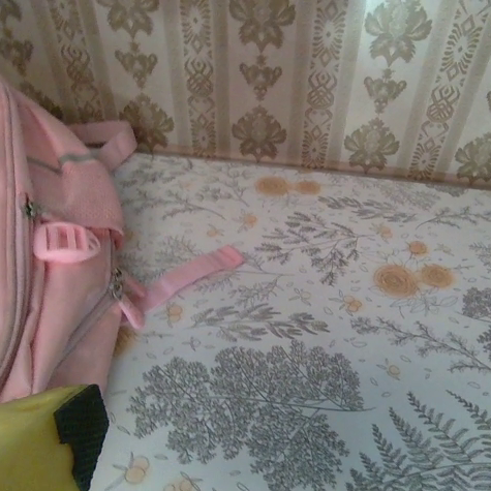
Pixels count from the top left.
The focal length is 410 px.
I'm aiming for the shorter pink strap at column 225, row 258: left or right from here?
left
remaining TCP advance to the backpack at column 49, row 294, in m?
0.140
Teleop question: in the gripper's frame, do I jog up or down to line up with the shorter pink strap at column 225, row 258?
down
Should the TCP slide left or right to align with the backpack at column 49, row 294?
left
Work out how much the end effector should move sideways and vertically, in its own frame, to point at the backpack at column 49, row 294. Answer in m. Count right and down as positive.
-0.152, 0.057
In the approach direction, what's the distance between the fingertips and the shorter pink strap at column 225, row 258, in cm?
25.6
